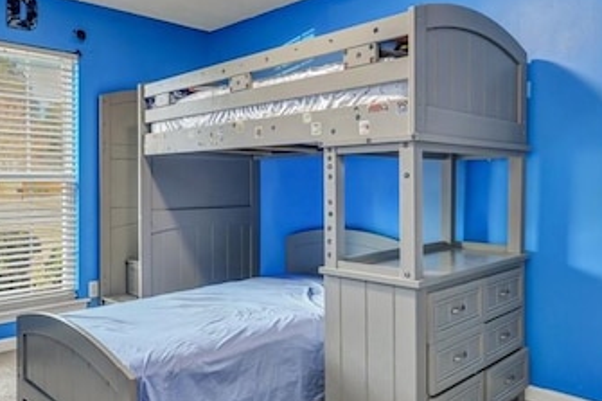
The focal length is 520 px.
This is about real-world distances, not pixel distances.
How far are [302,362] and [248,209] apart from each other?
1.93 metres

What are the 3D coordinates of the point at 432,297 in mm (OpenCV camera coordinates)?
(526, 403, 2305)

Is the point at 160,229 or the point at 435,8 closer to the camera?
the point at 435,8

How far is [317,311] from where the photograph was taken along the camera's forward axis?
2.82 m

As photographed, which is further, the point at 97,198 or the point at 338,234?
the point at 97,198

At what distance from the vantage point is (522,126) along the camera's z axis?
3.01 m

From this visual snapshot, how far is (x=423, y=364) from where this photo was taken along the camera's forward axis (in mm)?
2247

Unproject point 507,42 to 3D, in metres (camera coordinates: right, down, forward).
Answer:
(1.02, -0.81, 2.83)

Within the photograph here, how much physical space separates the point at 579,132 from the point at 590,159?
15 centimetres

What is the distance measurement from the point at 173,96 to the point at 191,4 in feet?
3.92

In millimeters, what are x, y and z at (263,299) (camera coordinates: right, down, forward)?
(-231, 555, 2963)

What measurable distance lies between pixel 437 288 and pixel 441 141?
0.62 m

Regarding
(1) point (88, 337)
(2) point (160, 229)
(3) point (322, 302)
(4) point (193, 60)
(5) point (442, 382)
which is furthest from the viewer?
(4) point (193, 60)

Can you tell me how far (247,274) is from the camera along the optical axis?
4.37m

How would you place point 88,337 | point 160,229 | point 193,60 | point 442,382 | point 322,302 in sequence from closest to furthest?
point 88,337, point 442,382, point 322,302, point 160,229, point 193,60

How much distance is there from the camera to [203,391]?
7.08 feet

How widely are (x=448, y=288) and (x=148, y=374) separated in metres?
1.33

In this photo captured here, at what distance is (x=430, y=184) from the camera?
11.4 ft

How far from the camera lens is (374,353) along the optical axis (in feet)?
7.75

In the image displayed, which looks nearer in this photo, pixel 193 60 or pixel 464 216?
pixel 464 216

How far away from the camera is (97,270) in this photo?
4003mm

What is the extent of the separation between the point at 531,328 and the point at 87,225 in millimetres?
3081

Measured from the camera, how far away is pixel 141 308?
105 inches
